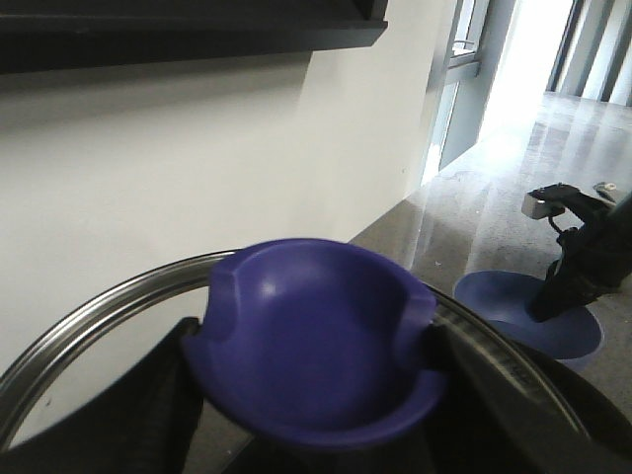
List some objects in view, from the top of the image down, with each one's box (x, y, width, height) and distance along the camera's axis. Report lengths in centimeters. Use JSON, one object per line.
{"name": "blue bowl", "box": [183, 239, 262, 210], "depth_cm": 11.7}
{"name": "blue bowl", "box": [453, 271, 150, 100], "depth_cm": 53.2}

